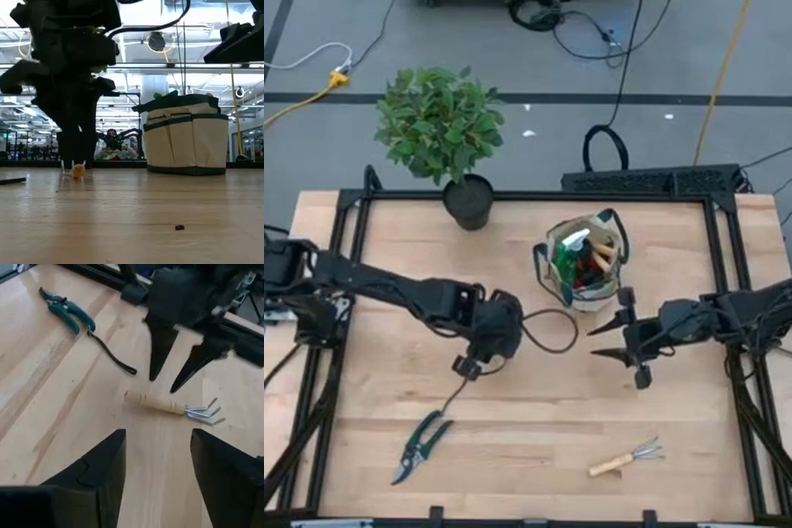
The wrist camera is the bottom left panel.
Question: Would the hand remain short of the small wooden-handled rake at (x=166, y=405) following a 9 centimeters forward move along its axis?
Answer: yes

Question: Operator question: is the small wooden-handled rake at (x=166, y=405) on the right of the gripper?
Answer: yes

